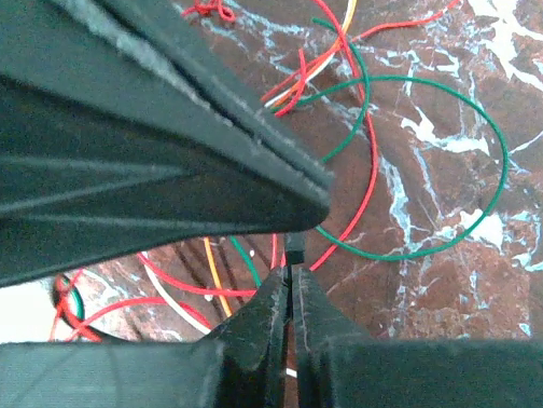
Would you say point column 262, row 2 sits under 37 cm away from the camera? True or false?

true

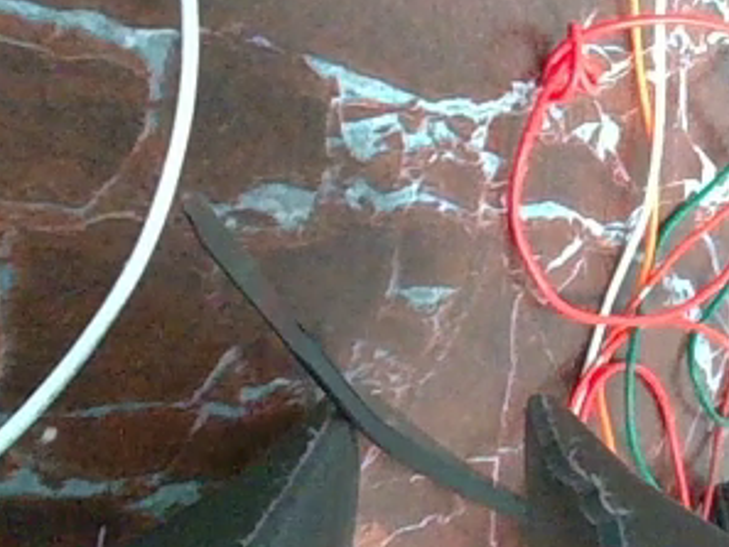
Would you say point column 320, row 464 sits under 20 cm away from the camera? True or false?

true

